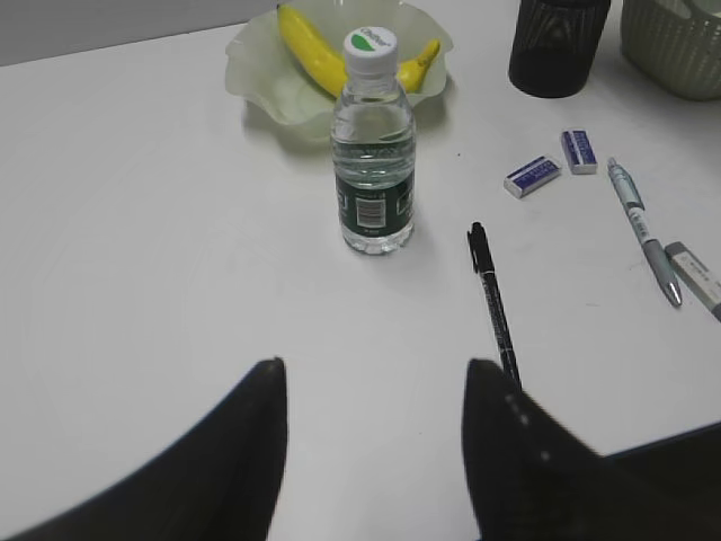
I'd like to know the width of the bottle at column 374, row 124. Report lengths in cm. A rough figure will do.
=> roughly 5 cm
